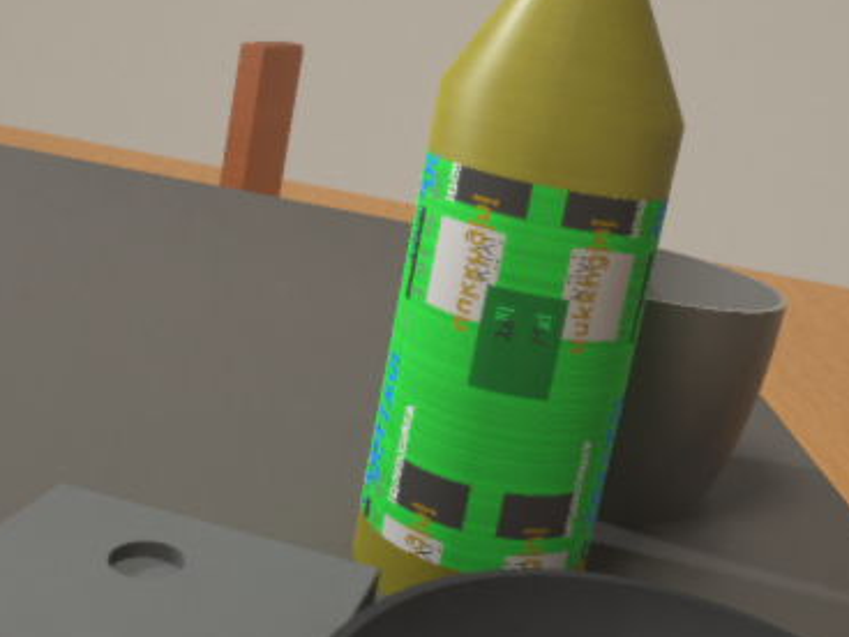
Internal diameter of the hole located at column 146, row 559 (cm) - 1.7 cm
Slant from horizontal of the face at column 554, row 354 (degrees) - 90 degrees
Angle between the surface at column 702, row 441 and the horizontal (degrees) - 80 degrees
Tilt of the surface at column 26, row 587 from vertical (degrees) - 90 degrees
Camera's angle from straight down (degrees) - 75 degrees
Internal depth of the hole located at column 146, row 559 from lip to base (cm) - 0.4 cm
